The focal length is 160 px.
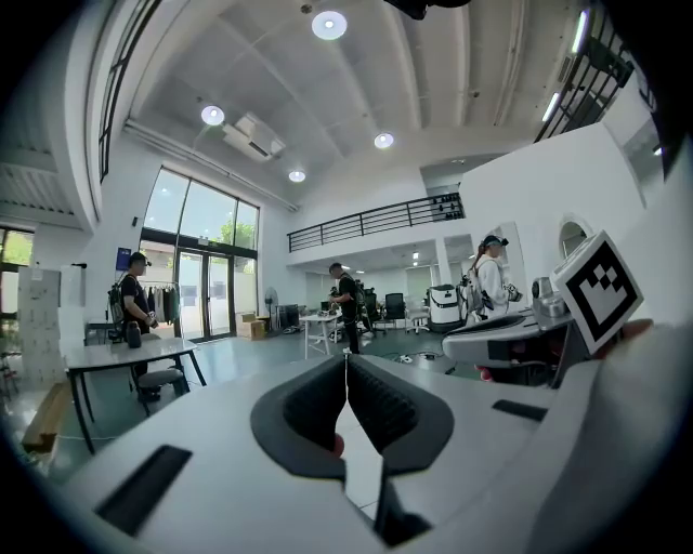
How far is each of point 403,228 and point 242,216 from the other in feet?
16.42

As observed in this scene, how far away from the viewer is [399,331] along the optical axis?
3928 millimetres

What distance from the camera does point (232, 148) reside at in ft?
11.80

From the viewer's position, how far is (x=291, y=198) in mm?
6037

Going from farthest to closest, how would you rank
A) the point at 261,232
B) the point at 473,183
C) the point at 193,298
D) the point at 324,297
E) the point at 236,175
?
the point at 324,297 > the point at 261,232 > the point at 236,175 > the point at 193,298 > the point at 473,183

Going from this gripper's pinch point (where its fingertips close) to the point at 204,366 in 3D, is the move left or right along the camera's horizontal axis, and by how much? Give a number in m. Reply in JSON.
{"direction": "left", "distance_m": 2.381}

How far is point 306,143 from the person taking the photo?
4261 mm

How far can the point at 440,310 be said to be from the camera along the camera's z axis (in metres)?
3.26

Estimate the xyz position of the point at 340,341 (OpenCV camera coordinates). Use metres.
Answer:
(-0.087, 1.552, 3.489)

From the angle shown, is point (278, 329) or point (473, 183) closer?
point (473, 183)

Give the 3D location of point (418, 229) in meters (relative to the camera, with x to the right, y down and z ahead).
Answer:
(2.053, -1.167, 4.258)

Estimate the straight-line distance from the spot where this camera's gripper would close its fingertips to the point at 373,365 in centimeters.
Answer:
2.6

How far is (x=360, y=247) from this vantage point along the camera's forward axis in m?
4.92

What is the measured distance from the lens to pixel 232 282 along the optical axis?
4227mm

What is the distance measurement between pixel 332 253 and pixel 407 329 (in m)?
3.17

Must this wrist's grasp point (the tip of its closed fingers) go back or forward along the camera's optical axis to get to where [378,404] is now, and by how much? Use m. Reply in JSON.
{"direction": "back", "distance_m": 0.040}

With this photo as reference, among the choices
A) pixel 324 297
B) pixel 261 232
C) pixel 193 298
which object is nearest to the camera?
pixel 193 298

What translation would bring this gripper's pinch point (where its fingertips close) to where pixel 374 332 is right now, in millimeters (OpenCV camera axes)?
(756, 1519, 3939)

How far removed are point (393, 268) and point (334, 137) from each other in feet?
15.76

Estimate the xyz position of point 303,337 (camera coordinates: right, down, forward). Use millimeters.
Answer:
(-1082, 1738, 4130)

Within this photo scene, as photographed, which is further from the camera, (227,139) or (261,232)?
(261,232)

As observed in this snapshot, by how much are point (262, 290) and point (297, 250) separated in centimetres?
196.0

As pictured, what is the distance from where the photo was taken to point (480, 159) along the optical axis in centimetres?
350.7

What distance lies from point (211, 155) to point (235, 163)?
773 millimetres

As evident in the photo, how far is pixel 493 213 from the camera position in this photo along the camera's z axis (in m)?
2.33

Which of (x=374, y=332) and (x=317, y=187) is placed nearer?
(x=374, y=332)

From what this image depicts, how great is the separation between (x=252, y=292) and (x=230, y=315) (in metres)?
1.02
